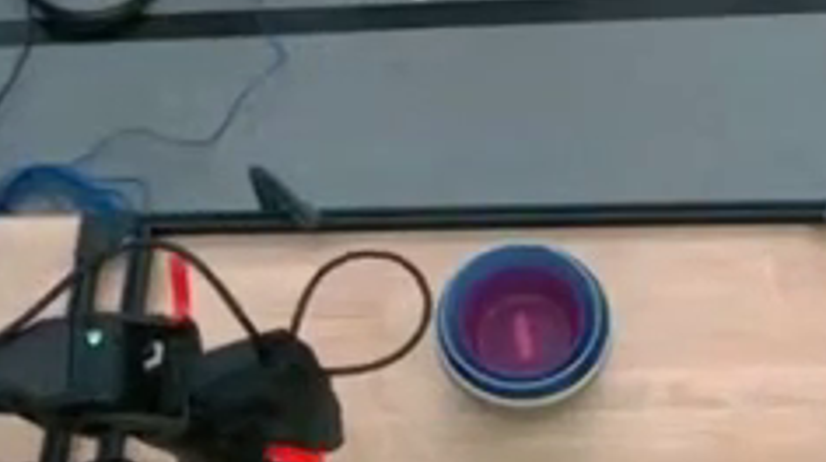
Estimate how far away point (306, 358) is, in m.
0.76
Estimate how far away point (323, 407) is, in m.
0.81
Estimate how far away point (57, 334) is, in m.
0.70
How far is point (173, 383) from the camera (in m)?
0.72
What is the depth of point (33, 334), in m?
0.70
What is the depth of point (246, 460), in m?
0.81
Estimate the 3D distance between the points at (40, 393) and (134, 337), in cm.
6.7
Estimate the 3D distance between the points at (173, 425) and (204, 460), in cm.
8.4
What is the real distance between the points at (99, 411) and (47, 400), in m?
0.03
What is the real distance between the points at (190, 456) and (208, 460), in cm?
1.4
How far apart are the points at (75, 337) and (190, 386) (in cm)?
7.6
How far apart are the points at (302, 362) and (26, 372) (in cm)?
17.1
